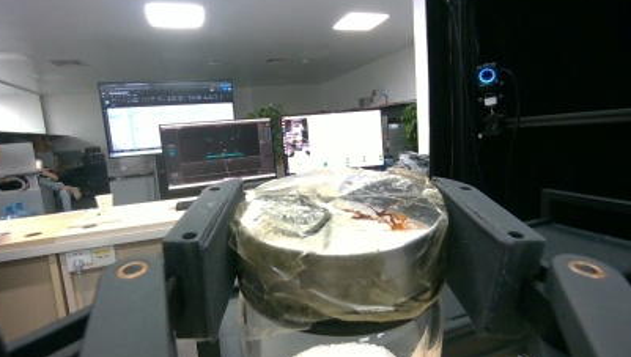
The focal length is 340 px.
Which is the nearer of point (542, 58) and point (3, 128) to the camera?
point (542, 58)

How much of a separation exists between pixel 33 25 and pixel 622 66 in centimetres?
455.9

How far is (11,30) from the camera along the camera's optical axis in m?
3.388

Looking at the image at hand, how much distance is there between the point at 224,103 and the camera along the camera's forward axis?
13.855 feet

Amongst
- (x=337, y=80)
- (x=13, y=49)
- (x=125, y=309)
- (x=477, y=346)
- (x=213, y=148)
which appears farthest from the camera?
(x=337, y=80)

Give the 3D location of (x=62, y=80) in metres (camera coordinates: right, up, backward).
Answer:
(-3.550, 1.368, -4.680)

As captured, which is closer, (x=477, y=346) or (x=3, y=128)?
(x=477, y=346)

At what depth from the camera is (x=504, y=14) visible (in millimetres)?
1134

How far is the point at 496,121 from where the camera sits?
1175 mm

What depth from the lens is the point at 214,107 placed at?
4.175m

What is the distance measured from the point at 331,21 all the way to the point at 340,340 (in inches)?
178.71

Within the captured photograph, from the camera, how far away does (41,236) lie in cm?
121.5

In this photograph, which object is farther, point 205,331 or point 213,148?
point 213,148

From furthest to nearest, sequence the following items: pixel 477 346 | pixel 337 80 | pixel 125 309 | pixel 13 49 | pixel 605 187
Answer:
pixel 337 80 → pixel 13 49 → pixel 605 187 → pixel 477 346 → pixel 125 309

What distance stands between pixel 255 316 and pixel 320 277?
0.022 metres

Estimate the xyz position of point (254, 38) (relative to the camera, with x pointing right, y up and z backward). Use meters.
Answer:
(-0.790, 1.798, -4.359)

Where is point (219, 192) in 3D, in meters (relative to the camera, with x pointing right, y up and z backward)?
(-0.029, -0.004, -0.102)

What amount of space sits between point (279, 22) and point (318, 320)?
4404 mm

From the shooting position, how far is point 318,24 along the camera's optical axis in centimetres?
419.0

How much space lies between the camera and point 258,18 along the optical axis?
386.3cm

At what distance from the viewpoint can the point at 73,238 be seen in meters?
1.210

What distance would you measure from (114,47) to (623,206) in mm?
4911

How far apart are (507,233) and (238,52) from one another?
5.108 meters
